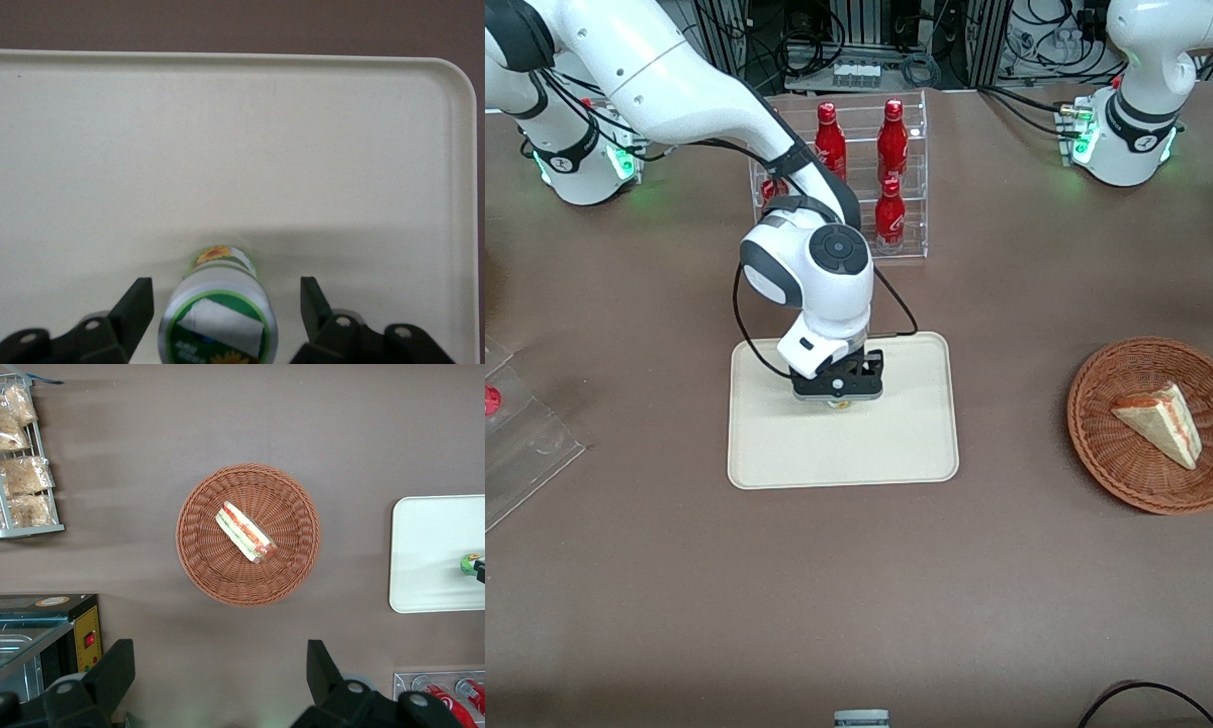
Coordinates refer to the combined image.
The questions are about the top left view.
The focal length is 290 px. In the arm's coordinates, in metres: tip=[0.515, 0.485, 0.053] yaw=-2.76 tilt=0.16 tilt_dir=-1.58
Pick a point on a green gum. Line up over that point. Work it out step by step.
Green gum: pixel (219, 311)
Spot straight below the gripper: (228, 283)
Offset right in the picture ≈ -0.004 m
Offset up in the picture ≈ -0.006 m
Picture right, in the arm's axes = (cos(yaw), sin(yaw)) = (cos(-2.76), sin(-2.76)) = (-0.928, -0.372)
Picture up, in the arm's axes = (-sin(yaw), cos(yaw)) = (0.372, -0.928)
Move = offset right × picture right + offset up × picture up = -0.004 × (-0.928, -0.372) + (-0.006) × (0.372, -0.928) = (0.001, 0.007) m
Target = tip + move = (0.515, 0.485) + (0.001, 0.007) = (0.516, 0.492) m
Length of the move = √(0.001² + 0.007²) = 0.007 m
Lined up already (within 0.02 m)? 0.007 < 0.02, so yes
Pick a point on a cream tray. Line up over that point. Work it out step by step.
Cream tray: pixel (228, 152)
Spot straight below the gripper: (228, 283)
Offset right in the picture ≈ 0.001 m
Offset up in the picture ≈ 0.077 m
Picture right, in the arm's axes = (cos(yaw), sin(yaw)) = (cos(-2.76), sin(-2.76)) = (-0.928, -0.372)
Picture up, in the arm's axes = (-sin(yaw), cos(yaw)) = (0.372, -0.928)
Move = offset right × picture right + offset up × picture up = 0.001 × (-0.928, -0.372) + 0.077 × (0.372, -0.928) = (0.028, -0.072) m
Target = tip + move = (0.515, 0.485) + (0.028, -0.072) = (0.543, 0.413) m
Length of the move = √(0.028² + (-0.072)²) = 0.077 m
Lined up already (within 0.02 m)? 0.077 ≥ 0.02, so no
